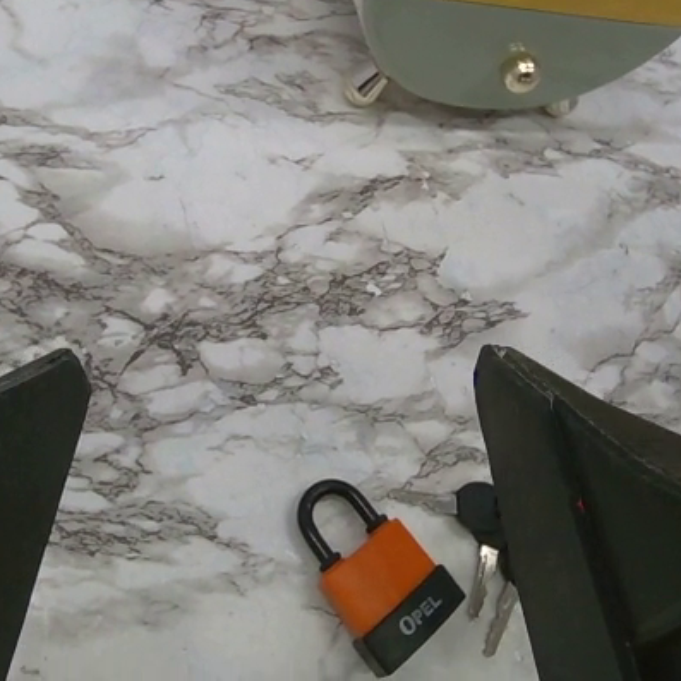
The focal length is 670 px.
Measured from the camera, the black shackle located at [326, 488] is 11.3 inches away.
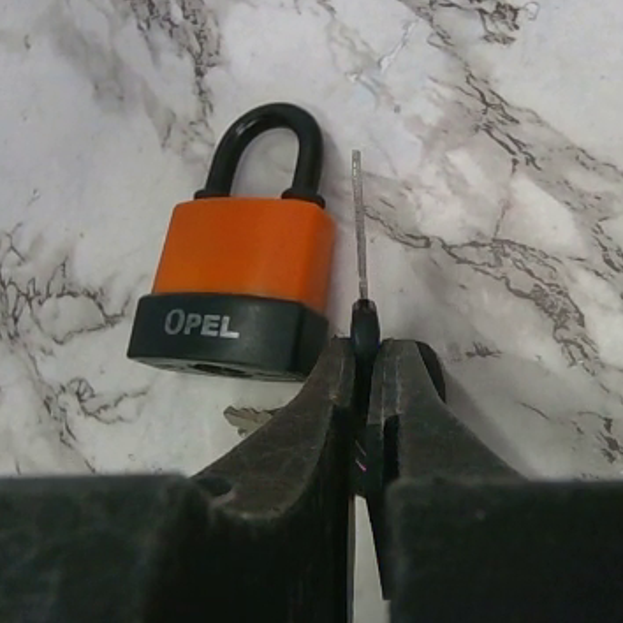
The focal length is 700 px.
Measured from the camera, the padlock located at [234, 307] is 6.1 inches away.
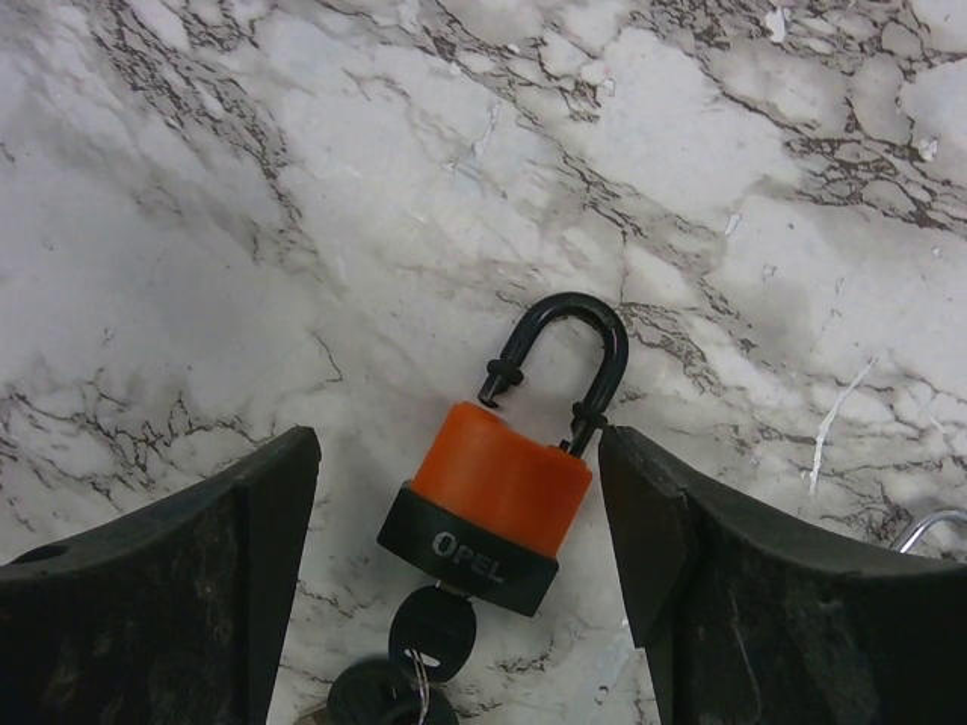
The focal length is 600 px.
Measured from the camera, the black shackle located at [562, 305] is 6.5 inches away.
